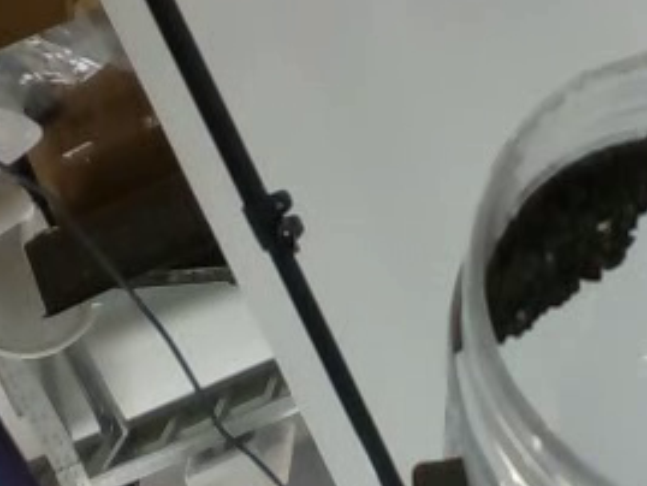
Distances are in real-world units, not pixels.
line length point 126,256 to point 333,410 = 80.4 centimetres
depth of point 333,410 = 115.7 centimetres
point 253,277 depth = 114.3 centimetres
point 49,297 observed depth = 193.0 centimetres
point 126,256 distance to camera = 190.9 centimetres
